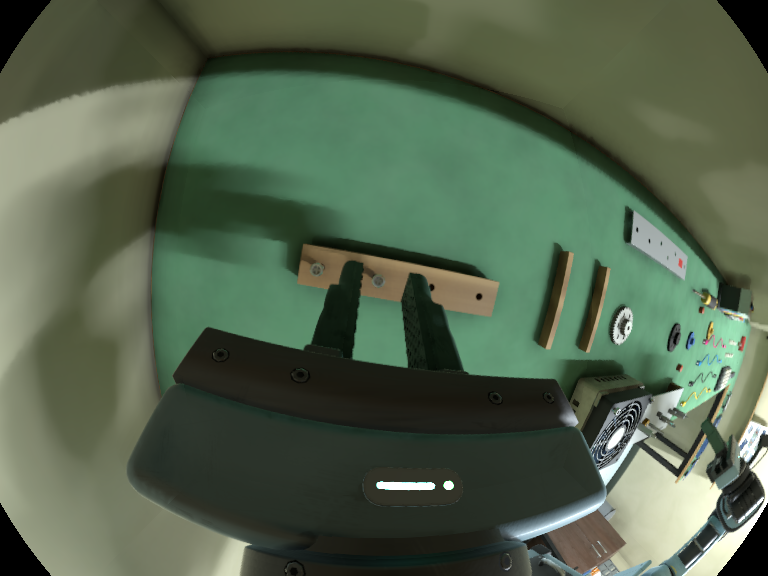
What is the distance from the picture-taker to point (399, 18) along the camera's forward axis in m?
0.13

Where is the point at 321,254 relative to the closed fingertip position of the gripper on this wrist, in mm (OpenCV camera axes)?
(-45, -21, 36)

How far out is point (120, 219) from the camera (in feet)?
0.47

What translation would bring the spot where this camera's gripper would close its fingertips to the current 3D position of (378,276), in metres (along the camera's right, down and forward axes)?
(-0.003, -0.004, 0.022)

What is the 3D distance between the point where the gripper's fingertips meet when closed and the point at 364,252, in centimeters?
6.5

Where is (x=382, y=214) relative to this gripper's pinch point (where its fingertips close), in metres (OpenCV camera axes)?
(-0.001, -0.056, 0.055)

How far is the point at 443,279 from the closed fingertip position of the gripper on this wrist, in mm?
66

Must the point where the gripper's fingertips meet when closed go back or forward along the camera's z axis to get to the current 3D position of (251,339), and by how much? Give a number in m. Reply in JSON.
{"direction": "back", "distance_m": 0.091}

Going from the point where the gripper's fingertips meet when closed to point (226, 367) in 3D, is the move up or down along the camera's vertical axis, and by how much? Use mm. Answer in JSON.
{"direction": "down", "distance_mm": 22}

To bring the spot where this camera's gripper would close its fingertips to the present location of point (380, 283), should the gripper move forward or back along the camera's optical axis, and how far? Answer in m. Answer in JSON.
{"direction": "forward", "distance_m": 0.024}

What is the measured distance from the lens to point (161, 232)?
0.621 ft

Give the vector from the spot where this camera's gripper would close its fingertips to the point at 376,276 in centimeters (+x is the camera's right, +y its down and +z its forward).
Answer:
(-0.4, -0.4, 2.2)

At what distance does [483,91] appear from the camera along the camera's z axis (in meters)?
0.20

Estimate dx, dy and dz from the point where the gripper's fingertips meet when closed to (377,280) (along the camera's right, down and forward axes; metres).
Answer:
(-0.004, -0.002, 0.026)

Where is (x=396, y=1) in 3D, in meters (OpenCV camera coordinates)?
(0.009, -0.206, 0.110)

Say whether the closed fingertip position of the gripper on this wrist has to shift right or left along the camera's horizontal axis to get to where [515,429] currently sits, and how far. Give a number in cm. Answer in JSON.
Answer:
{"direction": "right", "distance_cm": 3.3}

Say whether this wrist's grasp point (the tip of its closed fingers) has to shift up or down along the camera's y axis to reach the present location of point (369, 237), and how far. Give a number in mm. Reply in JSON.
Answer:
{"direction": "up", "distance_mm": 37}
